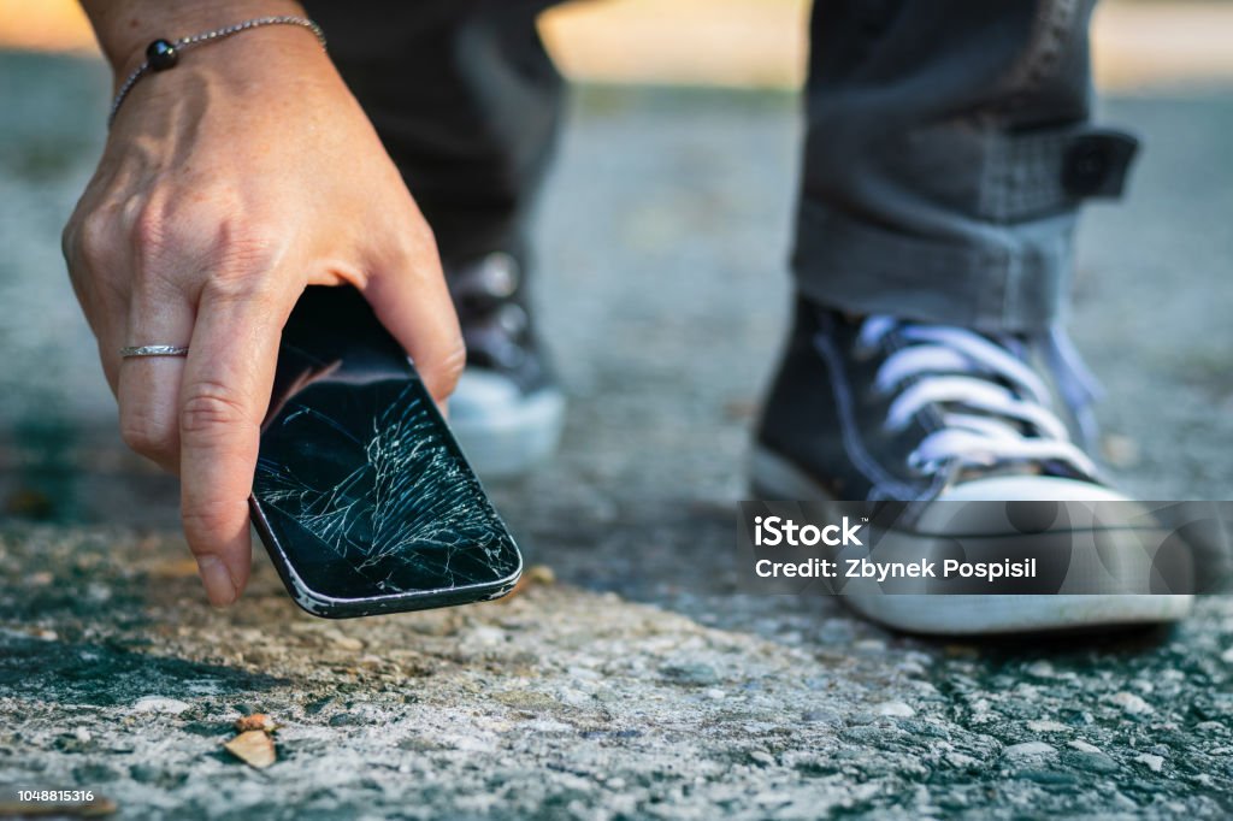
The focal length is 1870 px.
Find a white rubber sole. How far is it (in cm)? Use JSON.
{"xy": [972, 607], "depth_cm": 68.1}
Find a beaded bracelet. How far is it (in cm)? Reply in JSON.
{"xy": [171, 49], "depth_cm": 65.1}
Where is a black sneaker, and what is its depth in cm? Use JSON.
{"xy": [934, 452], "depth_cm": 72.3}
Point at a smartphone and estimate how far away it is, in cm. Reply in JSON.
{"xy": [369, 476], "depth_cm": 63.8}
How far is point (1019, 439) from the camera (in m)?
0.72
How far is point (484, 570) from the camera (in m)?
0.61
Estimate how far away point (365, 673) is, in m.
0.65
